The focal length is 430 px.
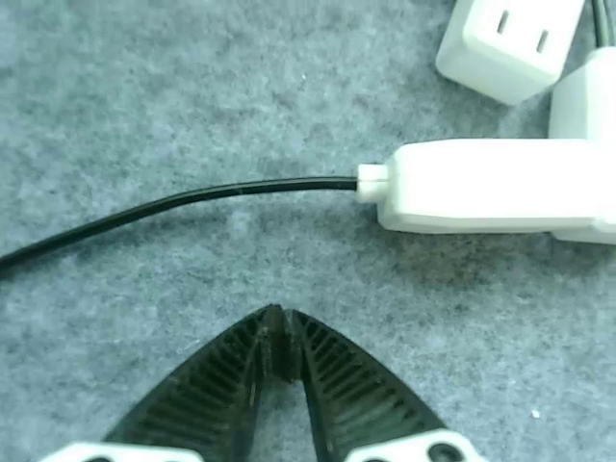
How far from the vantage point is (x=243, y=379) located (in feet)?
0.30

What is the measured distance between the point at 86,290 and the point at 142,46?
0.07 metres

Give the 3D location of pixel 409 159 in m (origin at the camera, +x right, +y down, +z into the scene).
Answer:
(0.022, -0.017, 0.103)

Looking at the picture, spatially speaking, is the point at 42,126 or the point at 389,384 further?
the point at 42,126

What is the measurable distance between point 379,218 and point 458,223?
22 mm

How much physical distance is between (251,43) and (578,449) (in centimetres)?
15.2

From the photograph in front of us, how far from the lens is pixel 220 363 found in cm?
9.7

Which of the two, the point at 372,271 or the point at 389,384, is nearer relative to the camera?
the point at 389,384

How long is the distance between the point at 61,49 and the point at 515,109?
0.431ft

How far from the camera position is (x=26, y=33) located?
0.384ft

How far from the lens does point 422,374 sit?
125 mm

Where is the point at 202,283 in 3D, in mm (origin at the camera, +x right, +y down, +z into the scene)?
(-32, 14, 119)

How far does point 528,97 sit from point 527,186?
36 mm

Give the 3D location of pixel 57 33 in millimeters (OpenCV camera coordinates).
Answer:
(-71, -54, 118)

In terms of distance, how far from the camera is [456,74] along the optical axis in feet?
0.41

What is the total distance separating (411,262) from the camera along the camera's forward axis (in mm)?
126

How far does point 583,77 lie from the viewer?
0.397 feet

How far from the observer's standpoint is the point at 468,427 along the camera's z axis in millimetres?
125

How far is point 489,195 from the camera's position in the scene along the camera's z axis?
10.3 cm
